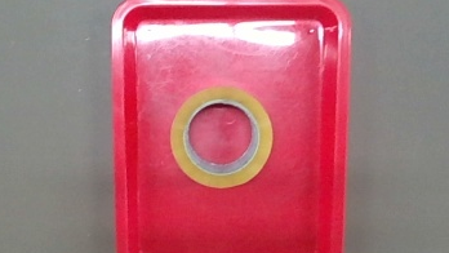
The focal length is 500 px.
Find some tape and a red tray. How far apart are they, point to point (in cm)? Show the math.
Tape: at (209, 174), depth ≈ 55.9 cm
Red tray: at (204, 221), depth ≈ 60.9 cm
Gap across the image ≈ 6.0 cm
Depth gap = 60.9 - 55.9 = 5.0 cm
Straight-line distance = √(gap across the image² + depth gap²) = √(6.0² + 5.0²) = 7.8 cm
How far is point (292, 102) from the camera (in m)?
0.588
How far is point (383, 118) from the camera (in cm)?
58.8
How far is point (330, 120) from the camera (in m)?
0.578
